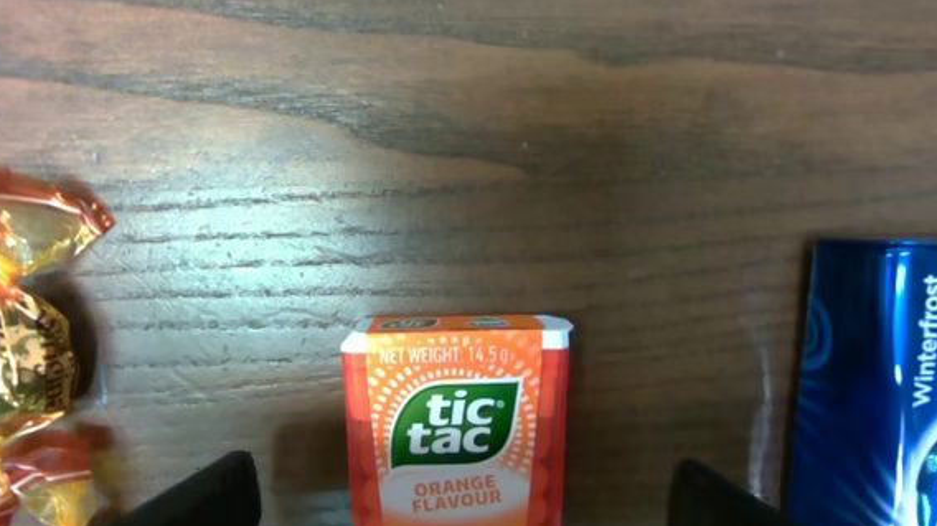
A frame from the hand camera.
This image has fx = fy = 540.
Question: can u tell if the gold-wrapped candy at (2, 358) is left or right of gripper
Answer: left

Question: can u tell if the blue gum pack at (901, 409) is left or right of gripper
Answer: right

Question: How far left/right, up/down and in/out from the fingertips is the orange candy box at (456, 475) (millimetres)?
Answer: right by 1, up by 8, back by 4

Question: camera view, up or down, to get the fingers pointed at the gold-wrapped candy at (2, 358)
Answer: up

